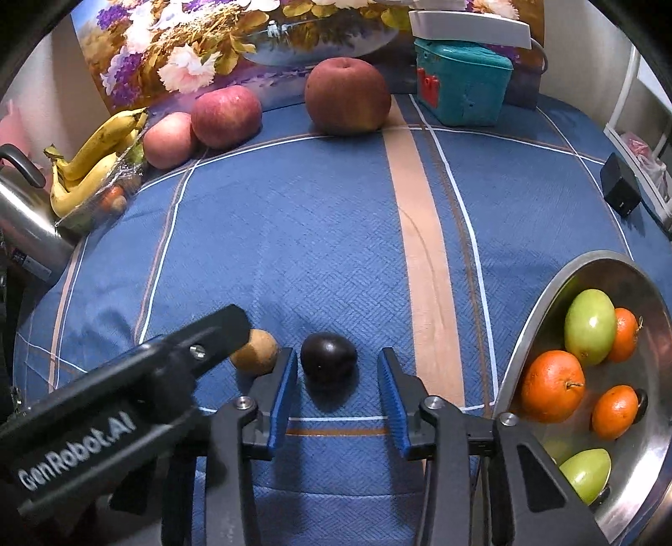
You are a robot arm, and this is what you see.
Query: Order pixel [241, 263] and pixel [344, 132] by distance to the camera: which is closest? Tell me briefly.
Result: It's pixel [241, 263].
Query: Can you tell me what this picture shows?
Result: A robot gripper is held over a table with a blue cloth, with various fruits and a metal bowl on it.
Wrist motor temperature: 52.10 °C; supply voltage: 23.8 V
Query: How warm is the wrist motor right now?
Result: 52.10 °C
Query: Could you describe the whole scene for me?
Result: A black gripper with blue pads reaches over a table covered in a blue cloth with white, brown and peach stripes, with a small dark oval item between its jaws. Reddish round fruits, bananas and a teal container sit towards the back, in front of a colourful floral picture. On the right, a metal bowl holds orange and green fruits.
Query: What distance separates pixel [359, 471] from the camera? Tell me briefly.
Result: 4.3 inches from the camera.
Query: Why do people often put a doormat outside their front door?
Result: It lets people wipe dirt and water off their shoes before going inside.
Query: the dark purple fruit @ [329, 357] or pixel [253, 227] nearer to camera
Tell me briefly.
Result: The dark purple fruit @ [329, 357] is in front.
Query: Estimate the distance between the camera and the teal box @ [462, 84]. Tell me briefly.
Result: 5.9 inches from the camera.
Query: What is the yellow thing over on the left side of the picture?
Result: It's a bunch of bananas.
